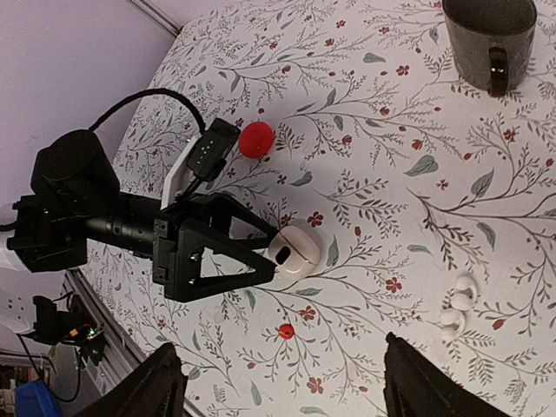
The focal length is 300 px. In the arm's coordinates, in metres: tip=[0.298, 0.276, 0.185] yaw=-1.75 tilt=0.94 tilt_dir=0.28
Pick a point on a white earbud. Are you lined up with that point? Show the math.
White earbud: at (453, 319)
Going straight down, the gripper lands at: (388, 326)
Offset right in the picture ≈ 0.058 m
Offset up in the picture ≈ 0.000 m
Picture right, in the arm's axes = (cos(yaw), sin(yaw)) = (cos(-1.75), sin(-1.75)) = (-0.178, -0.984)
Picture up, in the arm's axes = (-sin(yaw), cos(yaw)) = (0.984, -0.178)
Move = offset right * picture right + offset up * picture up = 0.058 * (-0.178, -0.984) + 0.000 * (0.984, -0.178) = (-0.010, -0.057) m
Target = tip + move = (0.298, 0.276) + (-0.010, -0.057) = (0.288, 0.219) m
Length of the move = sqrt((-0.010)^2 + (-0.057)^2) = 0.058 m
Lined up (within 0.02 m)? 0.058 >= 0.02, so no
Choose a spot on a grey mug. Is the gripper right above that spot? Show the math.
Grey mug: at (491, 32)
Going straight down, the gripper lands at: (388, 326)
Offset right in the picture ≈ 0.146 m
Offset up in the picture ≈ 0.201 m
Picture right, in the arm's axes = (cos(yaw), sin(yaw)) = (cos(-1.75), sin(-1.75)) = (-0.178, -0.984)
Picture up, in the arm's axes = (-sin(yaw), cos(yaw)) = (0.984, -0.178)
Move = offset right * picture right + offset up * picture up = 0.146 * (-0.178, -0.984) + 0.201 * (0.984, -0.178) = (0.172, -0.179) m
Target = tip + move = (0.298, 0.276) + (0.172, -0.179) = (0.470, 0.097) m
Length of the move = sqrt(0.172^2 + (-0.179)^2) = 0.248 m
Lined up (within 0.02 m)? 0.248 >= 0.02, so no
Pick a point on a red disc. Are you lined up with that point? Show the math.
Red disc: at (257, 136)
Going straight down, the gripper lands at: (388, 326)
Offset right in the picture ≈ -0.127 m
Offset up in the picture ≈ 0.227 m
Picture right, in the arm's axes = (cos(yaw), sin(yaw)) = (cos(-1.75), sin(-1.75)) = (-0.178, -0.984)
Picture up, in the arm's axes = (-sin(yaw), cos(yaw)) = (0.984, -0.178)
Move = offset right * picture right + offset up * picture up = -0.127 * (-0.178, -0.984) + 0.227 * (0.984, -0.178) = (0.246, 0.085) m
Target = tip + move = (0.298, 0.276) + (0.246, 0.085) = (0.544, 0.361) m
Length of the move = sqrt(0.246^2 + 0.085^2) = 0.260 m
Lined up (within 0.02 m)? 0.260 >= 0.02, so no
